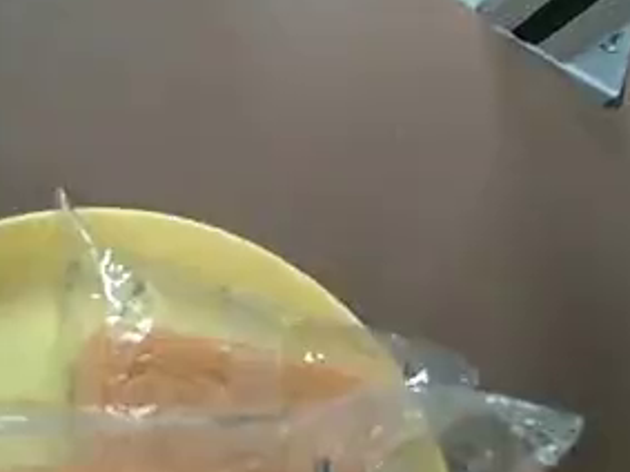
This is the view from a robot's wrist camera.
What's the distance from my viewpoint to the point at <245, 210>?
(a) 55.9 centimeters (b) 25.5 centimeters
b

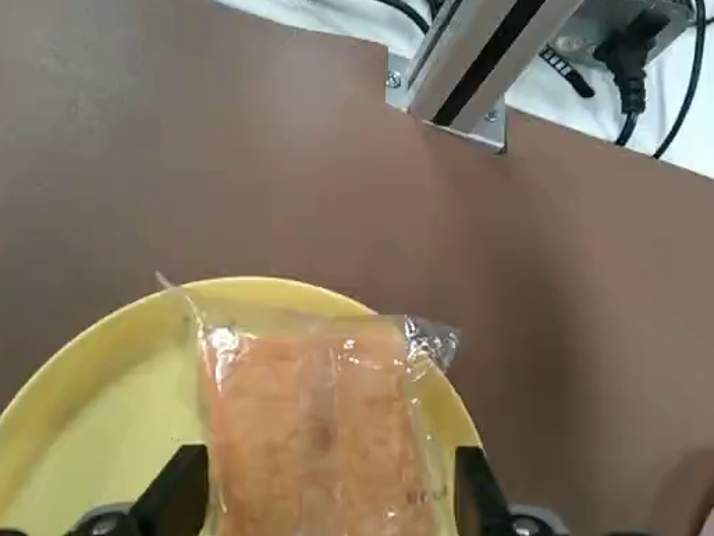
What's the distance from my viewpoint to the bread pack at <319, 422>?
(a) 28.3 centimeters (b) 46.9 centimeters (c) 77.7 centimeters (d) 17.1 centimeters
d

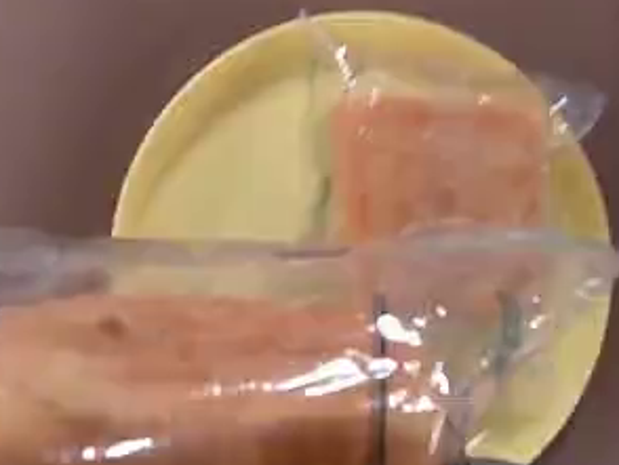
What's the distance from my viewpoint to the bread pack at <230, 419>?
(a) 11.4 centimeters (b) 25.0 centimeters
a

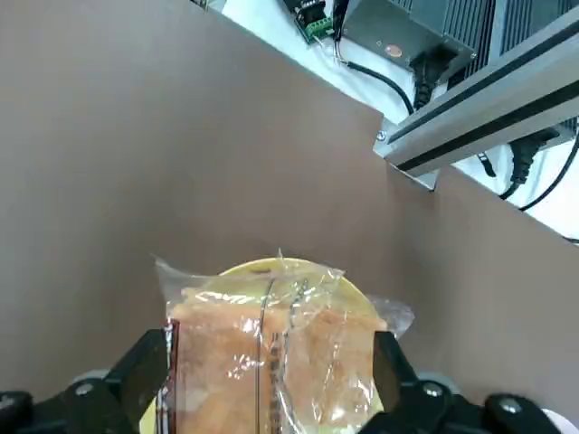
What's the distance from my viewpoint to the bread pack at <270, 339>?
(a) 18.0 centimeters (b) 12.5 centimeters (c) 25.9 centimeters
a

